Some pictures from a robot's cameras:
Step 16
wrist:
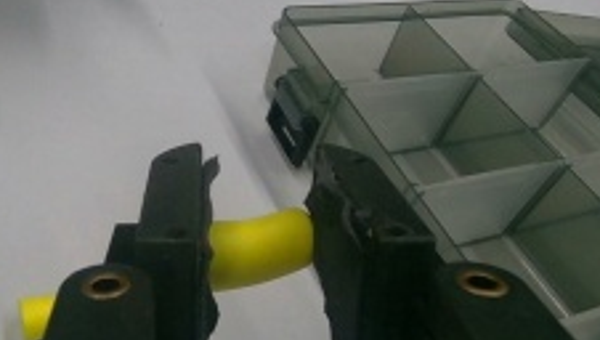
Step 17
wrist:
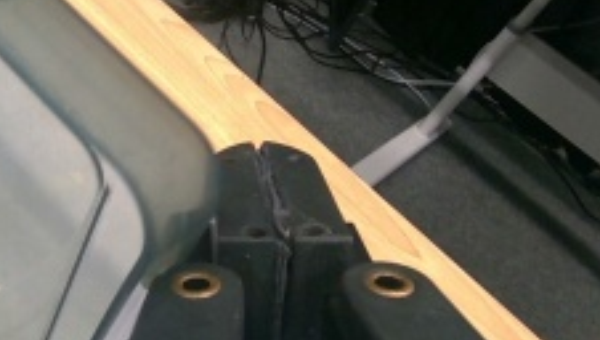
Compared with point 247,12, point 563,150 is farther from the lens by 30.9 cm.
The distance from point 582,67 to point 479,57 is 29.4 cm.
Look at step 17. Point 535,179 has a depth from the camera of 185.2 cm.
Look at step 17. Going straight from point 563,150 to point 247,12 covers 108.6 cm.
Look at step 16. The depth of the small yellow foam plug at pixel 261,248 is 9.4 cm.
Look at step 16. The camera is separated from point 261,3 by 31.6 cm.
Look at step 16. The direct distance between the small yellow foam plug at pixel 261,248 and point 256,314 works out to 9.7 cm.
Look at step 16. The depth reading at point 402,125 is 24.2 cm.
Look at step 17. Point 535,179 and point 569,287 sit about 38.7 cm from each other.
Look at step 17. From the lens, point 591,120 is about 149.9 cm away.
